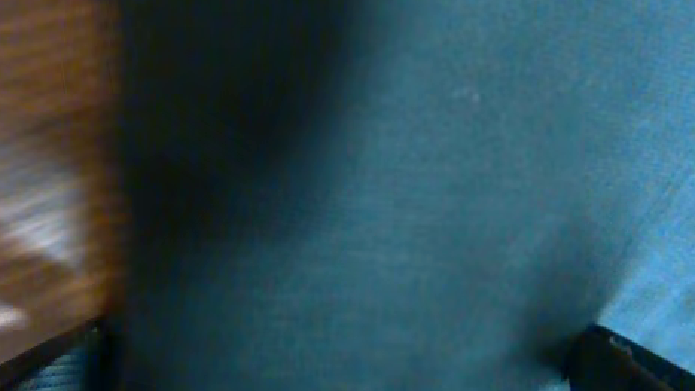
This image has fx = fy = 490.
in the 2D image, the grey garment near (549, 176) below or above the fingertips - Above.
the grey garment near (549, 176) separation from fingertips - 64 millimetres.
